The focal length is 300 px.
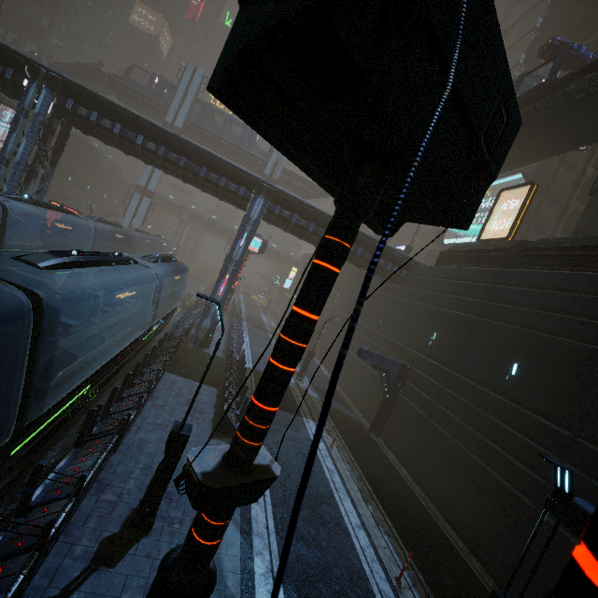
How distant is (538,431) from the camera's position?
1118cm

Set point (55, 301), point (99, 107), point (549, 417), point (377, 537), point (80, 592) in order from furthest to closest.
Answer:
point (99, 107) → point (549, 417) → point (377, 537) → point (55, 301) → point (80, 592)

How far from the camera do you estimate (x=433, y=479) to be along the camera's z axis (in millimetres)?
14648

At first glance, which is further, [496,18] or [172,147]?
[172,147]

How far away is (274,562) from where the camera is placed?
772cm

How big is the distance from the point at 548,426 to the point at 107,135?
26.5 m

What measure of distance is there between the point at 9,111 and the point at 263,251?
1188 inches

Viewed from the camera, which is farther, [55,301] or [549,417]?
[549,417]

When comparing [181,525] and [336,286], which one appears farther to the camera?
[336,286]

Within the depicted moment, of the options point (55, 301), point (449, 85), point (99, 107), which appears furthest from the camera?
point (99, 107)

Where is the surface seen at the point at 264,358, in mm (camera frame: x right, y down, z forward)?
(-2868, 4989, 25141)

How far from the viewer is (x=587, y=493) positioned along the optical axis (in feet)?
30.5

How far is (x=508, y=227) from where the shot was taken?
3000 cm

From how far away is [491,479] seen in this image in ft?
39.4

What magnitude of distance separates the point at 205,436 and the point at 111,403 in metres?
3.56

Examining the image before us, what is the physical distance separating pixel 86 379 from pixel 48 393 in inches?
34.4

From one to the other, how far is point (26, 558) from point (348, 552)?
8.09 metres

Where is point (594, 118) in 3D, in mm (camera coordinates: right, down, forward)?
(17772, -10865, 17969)

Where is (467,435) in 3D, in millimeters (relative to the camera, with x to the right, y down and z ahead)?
(7716, 6263, 13680)

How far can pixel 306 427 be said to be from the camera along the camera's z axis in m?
16.0

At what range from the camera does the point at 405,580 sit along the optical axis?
8938 millimetres

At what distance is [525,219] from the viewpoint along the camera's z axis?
30.7 m

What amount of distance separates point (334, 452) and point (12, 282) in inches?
547
